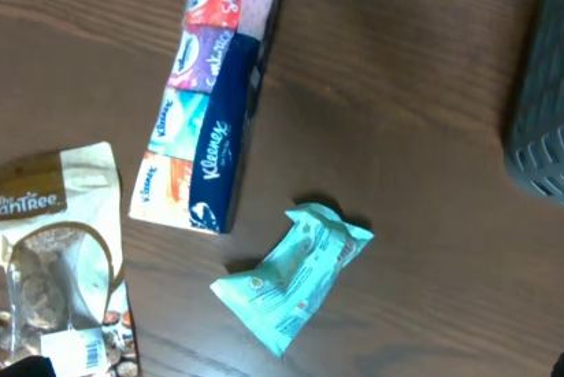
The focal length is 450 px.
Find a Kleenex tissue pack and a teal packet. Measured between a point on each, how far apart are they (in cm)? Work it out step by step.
Kleenex tissue pack: at (210, 115), depth: about 33.9 cm
Teal packet: at (292, 276), depth: about 35.1 cm
Difference across the image: about 13.9 cm
Depth difference = 35.1 - 33.9 = 1.2 cm
Straight-line distance = sqrt(difference across the image^2 + depth difference^2) = sqrt(13.9^2 + 1.2^2) = 14.0 cm
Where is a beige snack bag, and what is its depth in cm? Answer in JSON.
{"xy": [51, 280], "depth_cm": 37.2}
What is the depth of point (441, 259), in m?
0.386
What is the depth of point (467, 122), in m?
0.392
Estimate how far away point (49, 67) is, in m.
0.411
